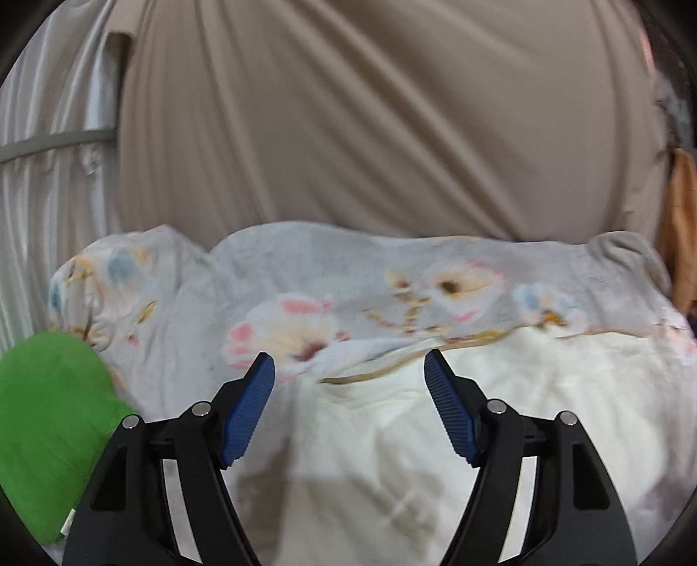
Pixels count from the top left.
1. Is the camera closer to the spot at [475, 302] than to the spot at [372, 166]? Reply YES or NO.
YES.
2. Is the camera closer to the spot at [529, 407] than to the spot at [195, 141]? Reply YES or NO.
YES.
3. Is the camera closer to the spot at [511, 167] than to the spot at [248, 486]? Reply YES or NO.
NO.
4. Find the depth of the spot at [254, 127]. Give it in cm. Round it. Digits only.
46
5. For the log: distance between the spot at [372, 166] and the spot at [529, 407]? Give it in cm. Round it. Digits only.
49
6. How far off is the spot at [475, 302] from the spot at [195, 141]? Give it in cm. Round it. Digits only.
65
